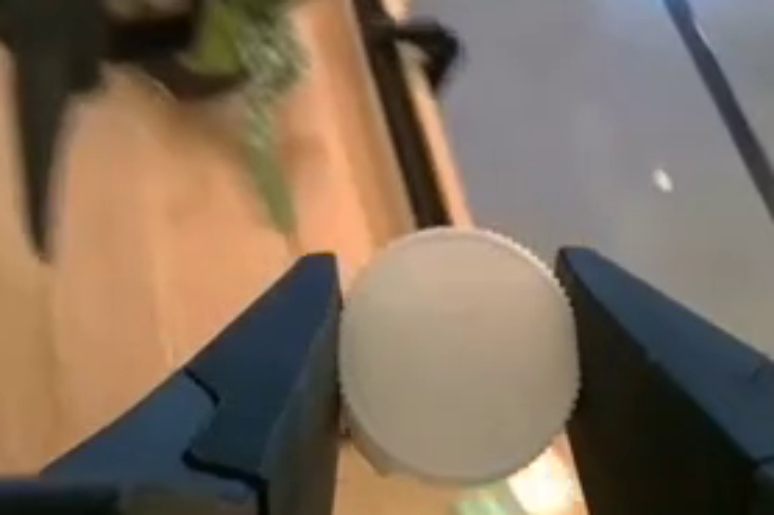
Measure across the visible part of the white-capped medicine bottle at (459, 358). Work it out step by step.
Physical size ≈ 2.6 cm
Endpoints: (459, 226), (459, 485)
Size in the image = 485 − 226 = 259 px
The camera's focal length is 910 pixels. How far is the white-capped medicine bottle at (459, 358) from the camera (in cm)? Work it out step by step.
Distance = focal length × physical size ÷ size in the image = 910 × 2.6 ÷ 259 = 9.1 cm
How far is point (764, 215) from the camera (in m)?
2.008
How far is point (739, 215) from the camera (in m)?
1.982
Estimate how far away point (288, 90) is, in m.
0.661
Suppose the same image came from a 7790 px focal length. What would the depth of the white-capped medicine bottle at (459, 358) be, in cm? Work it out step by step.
Distance = focal length × physical size ÷ size in the image = 7790 × 2.6 ÷ 259 = 78.2 cm
